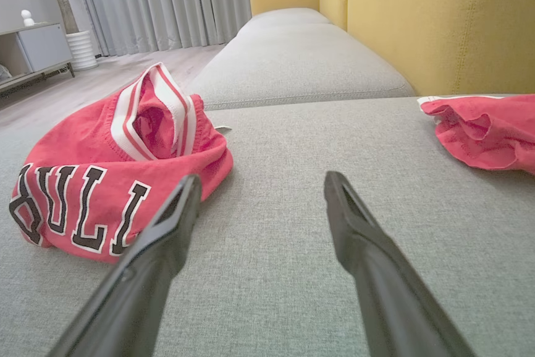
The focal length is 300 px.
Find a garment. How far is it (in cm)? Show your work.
Location: (110, 172)
Edge pixels: (23, 235), (204, 112)
Size in the image = √((204 - 23)² + (235 - 112)²) = 219 px
True size ≈ 17.3 cm
Depth = focal length × true size / size in the image = 300 × 17.3 / 219 = 23.7 cm
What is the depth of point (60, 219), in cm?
22.1
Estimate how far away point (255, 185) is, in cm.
28.1
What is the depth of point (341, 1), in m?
1.59
